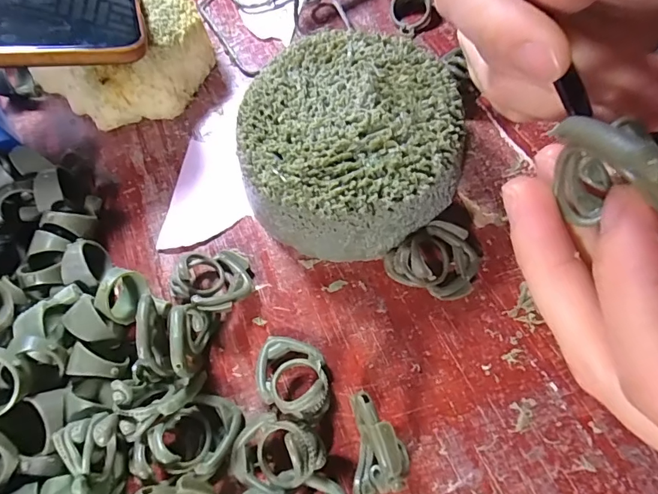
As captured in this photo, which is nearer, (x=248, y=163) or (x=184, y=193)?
(x=248, y=163)

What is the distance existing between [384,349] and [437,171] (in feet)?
0.27

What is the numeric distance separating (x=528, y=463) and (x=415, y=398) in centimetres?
4.7

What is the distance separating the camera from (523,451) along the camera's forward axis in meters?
0.19

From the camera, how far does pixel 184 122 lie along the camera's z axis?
0.25 m

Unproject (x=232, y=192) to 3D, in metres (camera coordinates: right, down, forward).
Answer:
(-0.053, -0.030, 0.235)

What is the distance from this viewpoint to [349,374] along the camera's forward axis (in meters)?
0.20

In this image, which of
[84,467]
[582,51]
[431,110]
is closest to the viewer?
[582,51]

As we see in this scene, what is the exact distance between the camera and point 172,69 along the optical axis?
235 millimetres

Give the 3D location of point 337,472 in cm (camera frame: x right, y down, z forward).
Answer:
(0.2, 9.1, 18.6)

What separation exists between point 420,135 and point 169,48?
14.4cm

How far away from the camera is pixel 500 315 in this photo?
8.07 inches

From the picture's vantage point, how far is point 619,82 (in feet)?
0.39

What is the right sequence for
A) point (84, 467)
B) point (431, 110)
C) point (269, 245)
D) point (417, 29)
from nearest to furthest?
point (84, 467) < point (431, 110) < point (269, 245) < point (417, 29)

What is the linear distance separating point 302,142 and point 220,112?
3.48 inches

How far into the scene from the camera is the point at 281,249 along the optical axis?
221 millimetres

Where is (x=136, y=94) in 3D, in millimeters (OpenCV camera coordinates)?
(-107, -85, 232)

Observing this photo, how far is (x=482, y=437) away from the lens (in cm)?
18.9

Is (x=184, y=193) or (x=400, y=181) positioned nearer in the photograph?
(x=400, y=181)

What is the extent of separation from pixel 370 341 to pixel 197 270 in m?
0.09

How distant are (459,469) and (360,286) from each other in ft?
0.27

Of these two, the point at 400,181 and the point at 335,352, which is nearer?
the point at 400,181

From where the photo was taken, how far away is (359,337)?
20.5cm
